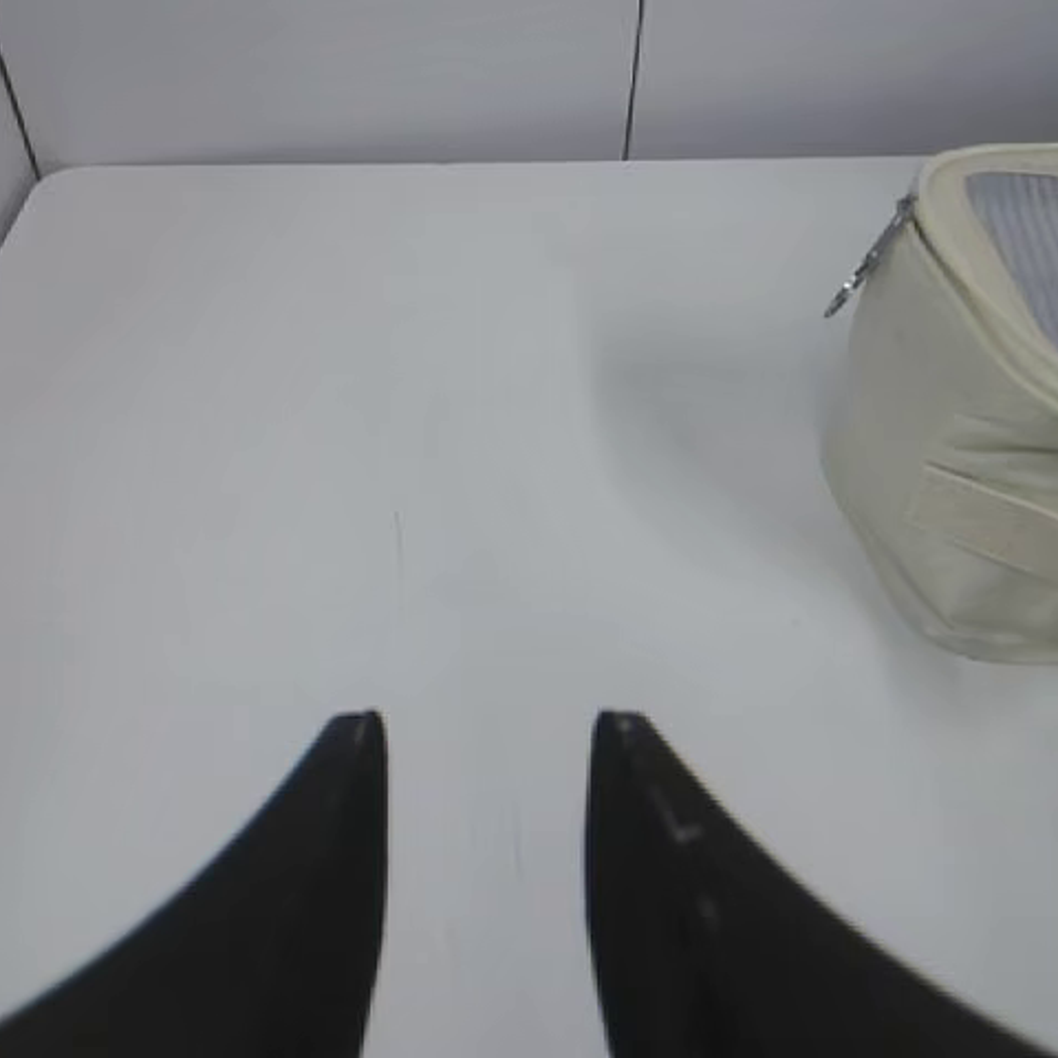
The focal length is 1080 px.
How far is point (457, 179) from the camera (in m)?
0.689
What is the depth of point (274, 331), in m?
0.582
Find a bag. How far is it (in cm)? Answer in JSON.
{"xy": [997, 439], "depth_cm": 36.8}
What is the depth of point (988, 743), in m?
0.403
